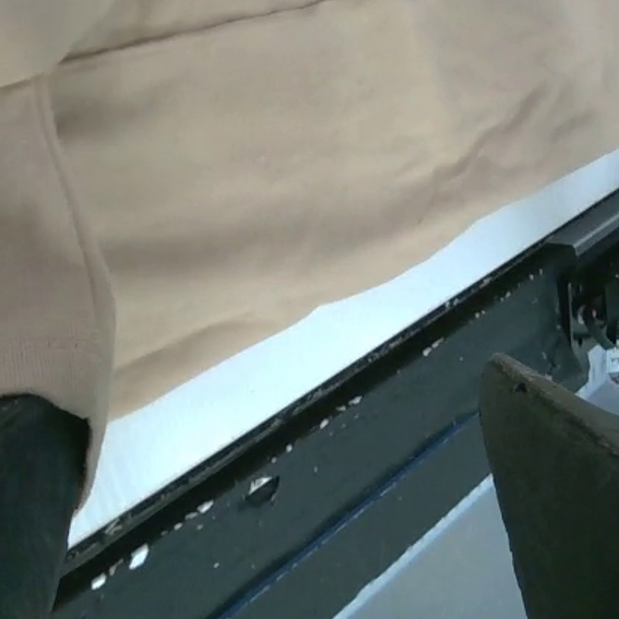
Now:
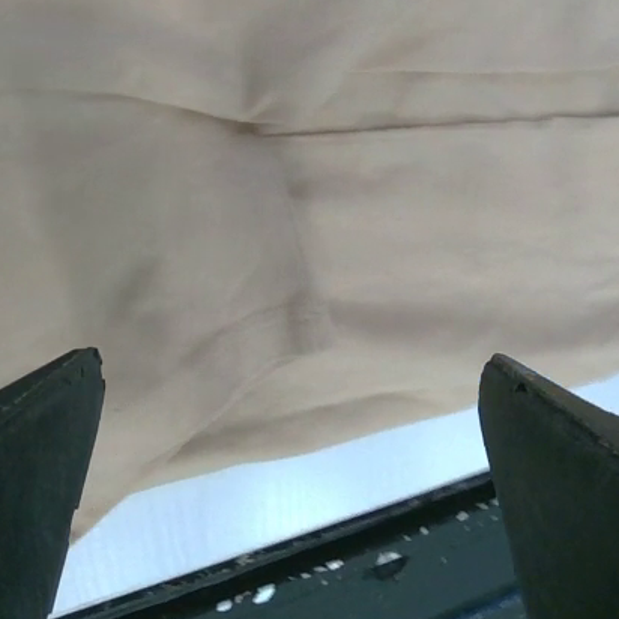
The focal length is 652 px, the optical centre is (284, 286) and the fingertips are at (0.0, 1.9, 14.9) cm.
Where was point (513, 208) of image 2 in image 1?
[300, 105]
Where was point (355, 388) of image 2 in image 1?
[177, 328]
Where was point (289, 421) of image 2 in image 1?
[116, 378]
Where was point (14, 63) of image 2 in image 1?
out of view
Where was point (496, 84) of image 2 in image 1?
out of view
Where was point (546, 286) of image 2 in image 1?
[351, 180]
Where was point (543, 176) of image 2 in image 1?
[324, 66]
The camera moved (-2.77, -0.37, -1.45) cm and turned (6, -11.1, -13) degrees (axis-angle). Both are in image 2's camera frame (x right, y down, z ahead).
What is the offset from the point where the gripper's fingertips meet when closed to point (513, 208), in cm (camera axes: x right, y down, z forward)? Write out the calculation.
Same point in image 1: (300, 105)
Lens distortion: small
With the camera's turn undone = (300, 105) rotated by (-6, 11.1, 13) degrees = (459, 195)
Disparity in x = 459 - 513 = -54 px
Pixels from centre = 459 - 284 = 175 px
Depth = (focal length * move right - pixels from centre * move ahead) / disparity = (652 * (-2.77) - 175 * (-1.45)) / (-54) = (-1806.04 - (-253.75)) / (-54) = -1552.29 / (-54) = 28.7 cm
Right of the camera = (x - centre x) * depth / focal length = (513 - 284) * 28.7 / 652 = 10.1 cm
Down from the camera = (y - centre y) * depth / focal length = (208 - 286) * 28.7 / 652 = -3.4 cm
From the fingertips = (right, down, depth) - fingertips = (10.1, -3.4, 28.7) - (0.0, 1.9, 14.9) = (10.1, -5.3, 13.8) cm
Would the fingertips close on that exact spot? no
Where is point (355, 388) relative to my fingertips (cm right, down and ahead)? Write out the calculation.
Same point in image 1: (177, 328)
Lens distortion: small
With the camera's turn undone = (177, 328) rotated by (-6, 11.1, 13) degrees = (288, 385)
Disparity in x = 288 - 355 = -67 px
Pixels from centre = 288 - 284 = 4 px
Depth = (focal length * move right - pixels from centre * move ahead) / disparity = (652 * (-2.77) - 4 * (-1.45)) / (-67) = (-1806.04 - (-5.8)) / (-67) = -1800.24 / (-67) = 26.9 cm
Right of the camera = (x - centre x) * depth / focal length = (355 - 284) * 26.9 / 652 = 2.9 cm
Down from the camera = (y - centre y) * depth / focal length = (388 - 286) * 26.9 / 652 = 4.2 cm
From the fingertips = (right, down, depth) - fingertips = (2.9, 4.2, 26.9) - (0.0, 1.9, 14.9) = (2.9, 2.3, 12.0) cm
Would the fingertips close on that exact spot? no
